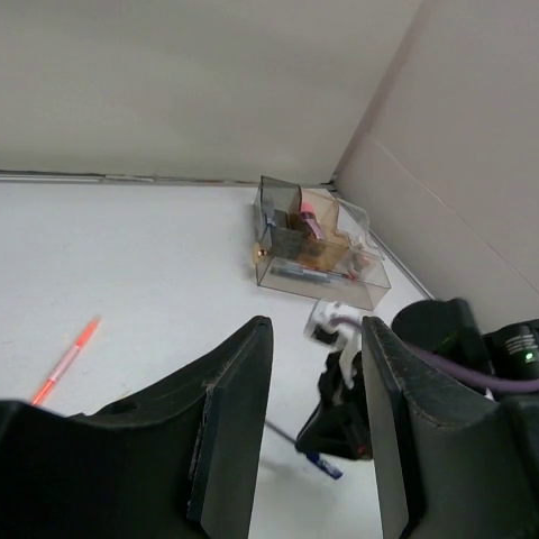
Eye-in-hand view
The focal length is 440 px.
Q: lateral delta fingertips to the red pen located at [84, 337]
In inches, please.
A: Left: 10.8 in.
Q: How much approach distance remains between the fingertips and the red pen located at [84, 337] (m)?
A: 0.177 m.
